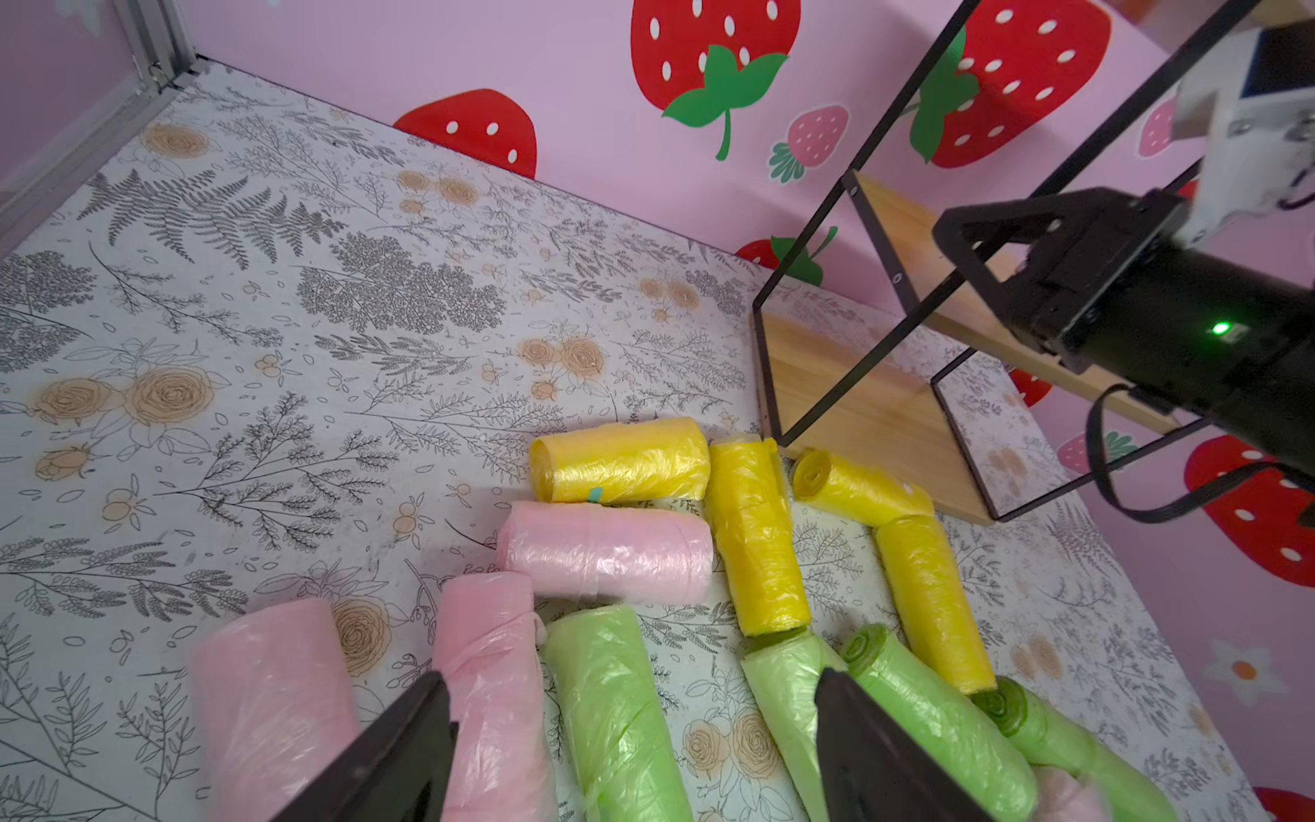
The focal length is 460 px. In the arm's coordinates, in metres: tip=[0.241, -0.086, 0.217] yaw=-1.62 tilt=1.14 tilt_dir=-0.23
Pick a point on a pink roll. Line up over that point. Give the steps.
Pink roll: pixel (632, 555)
Spot straight below the gripper: (517, 743)
Error right in the picture ≈ 0.057 m
Error up in the picture ≈ 0.094 m
Picture right, in the arm's axes = (cos(yaw), sin(yaw)) = (cos(-1.62), sin(-1.62)) = (-0.049, -0.999)
Picture up, in the arm's axes = (-sin(yaw), cos(yaw)) = (0.999, -0.049)
Move = error right × picture right + error up × picture up = 0.057 × (-0.049, -0.999) + 0.094 × (0.999, -0.049) = (0.091, -0.062) m
Goal = tip + move = (0.241, -0.086) + (0.091, -0.062) = (0.332, -0.148) m
Length of the move = √(0.091² + (-0.062)²) = 0.110 m
Lined up before the move (within 0.02 m)? 0.110 ≥ 0.02, so no
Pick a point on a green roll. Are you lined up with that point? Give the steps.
Green roll: pixel (596, 655)
Spot straight below the gripper: (517, 743)
Error right in the picture ≈ 0.037 m
Error up in the picture ≈ 0.039 m
Picture right, in the arm's axes = (cos(yaw), sin(yaw)) = (cos(-1.62), sin(-1.62)) = (-0.049, -0.999)
Picture up, in the arm's axes = (-sin(yaw), cos(yaw)) = (0.999, -0.049)
Move = error right × picture right + error up × picture up = 0.037 × (-0.049, -0.999) + 0.039 × (0.999, -0.049) = (0.037, -0.039) m
Goal = tip + move = (0.241, -0.086) + (0.037, -0.039) = (0.278, -0.125) m
Length of the move = √(0.037² + (-0.039)²) = 0.054 m
Lined up (within 0.02 m)? 0.054 ≥ 0.02, so no
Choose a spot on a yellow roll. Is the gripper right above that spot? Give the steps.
Yellow roll: pixel (618, 460)
Spot straight below the gripper: (517, 743)
Error right in the picture ≈ 0.045 m
Error up in the picture ≈ 0.156 m
Picture right, in the arm's axes = (cos(yaw), sin(yaw)) = (cos(-1.62), sin(-1.62)) = (-0.049, -0.999)
Picture up, in the arm's axes = (-sin(yaw), cos(yaw)) = (0.999, -0.049)
Move = error right × picture right + error up × picture up = 0.045 × (-0.049, -0.999) + 0.156 × (0.999, -0.049) = (0.154, -0.053) m
Goal = tip + move = (0.241, -0.086) + (0.154, -0.053) = (0.395, -0.139) m
Length of the move = √(0.154² + (-0.053)²) = 0.163 m
Lined up (within 0.02 m)? 0.163 ≥ 0.02, so no
